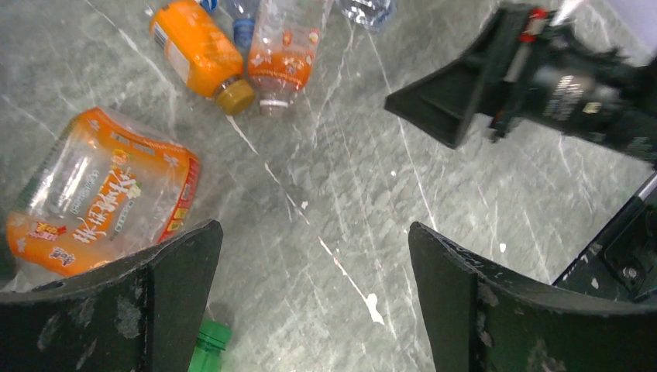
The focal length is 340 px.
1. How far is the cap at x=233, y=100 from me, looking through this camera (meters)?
0.340 m.
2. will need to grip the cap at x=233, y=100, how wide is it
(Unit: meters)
0.036 m.
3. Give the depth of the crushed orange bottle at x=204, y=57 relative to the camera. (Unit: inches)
12.8 in.
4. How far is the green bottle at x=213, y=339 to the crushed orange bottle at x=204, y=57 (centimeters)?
26.4 cm.
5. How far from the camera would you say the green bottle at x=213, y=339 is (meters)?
0.293 m.
